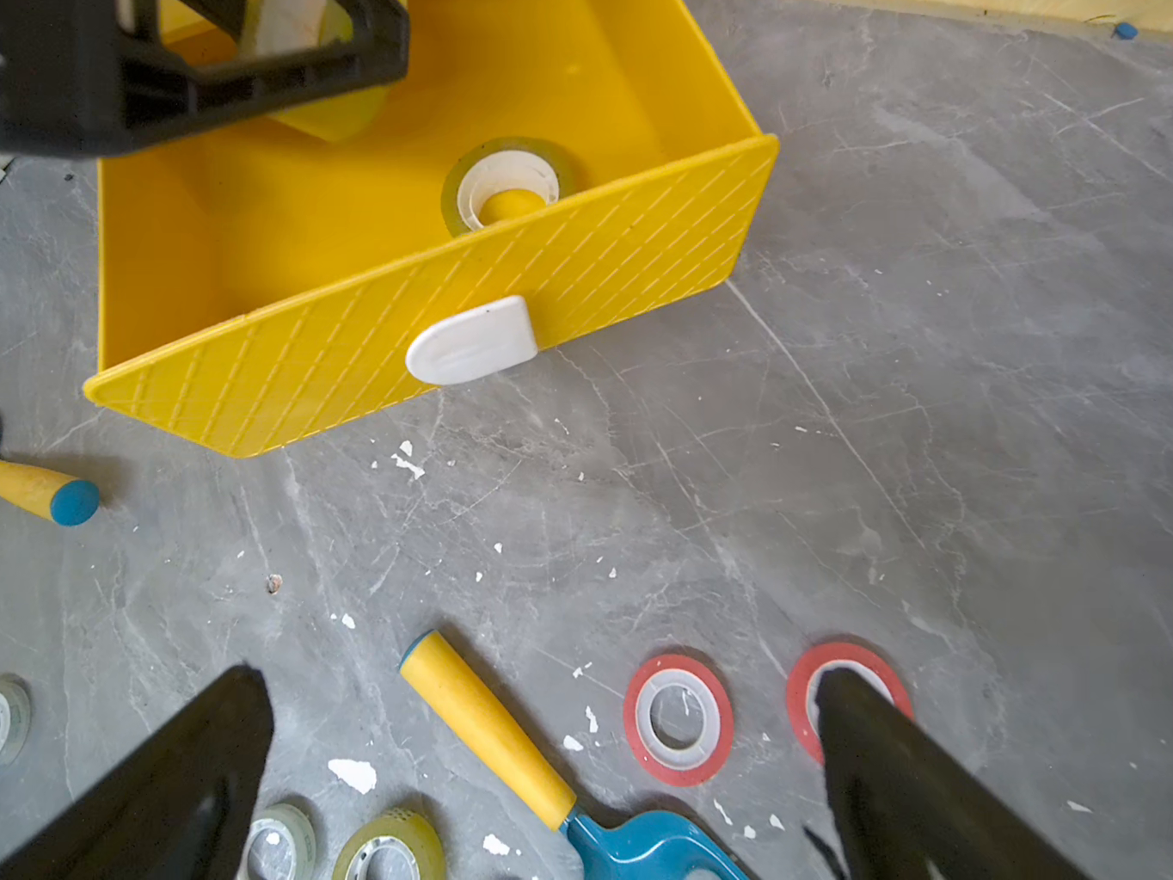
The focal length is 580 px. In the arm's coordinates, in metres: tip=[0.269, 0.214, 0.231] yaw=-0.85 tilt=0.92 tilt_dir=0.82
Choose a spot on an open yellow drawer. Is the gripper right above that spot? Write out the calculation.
Open yellow drawer: at (311, 357)
Going straight down, the gripper lands at: (586, 680)
Gap right in the picture ≈ -0.064 m
Gap up in the picture ≈ 0.074 m
Picture right, in the arm's axes = (cos(yaw), sin(yaw)) = (cos(-0.85), sin(-0.85)) = (0.660, -0.751)
Picture up, in the arm's axes = (-sin(yaw), cos(yaw)) = (0.751, 0.660)
Move = gap right × picture right + gap up × picture up = -0.064 × (0.660, -0.751) + 0.074 × (0.751, 0.660) = (0.013, 0.097) m
Target = tip + move = (0.269, 0.214) + (0.013, 0.097) = (0.282, 0.311) m
Distance to move = √(0.013² + 0.097²) = 0.098 m
Lined up (within 0.02 m)? 0.098 ≥ 0.02, so no
